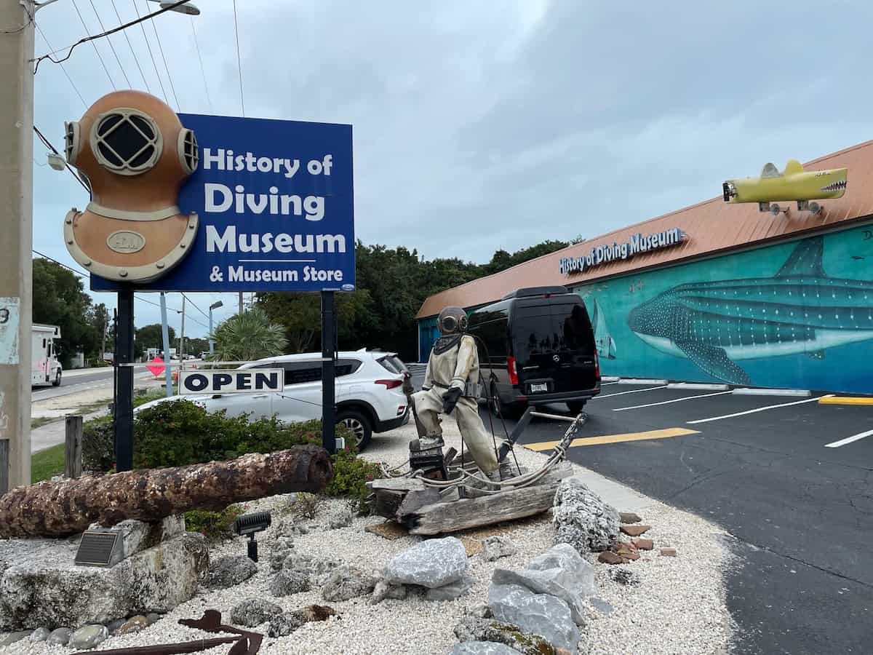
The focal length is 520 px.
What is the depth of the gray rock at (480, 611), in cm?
289.1
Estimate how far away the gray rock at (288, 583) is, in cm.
341.6
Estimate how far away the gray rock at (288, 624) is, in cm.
293.0
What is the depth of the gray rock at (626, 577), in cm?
342.4
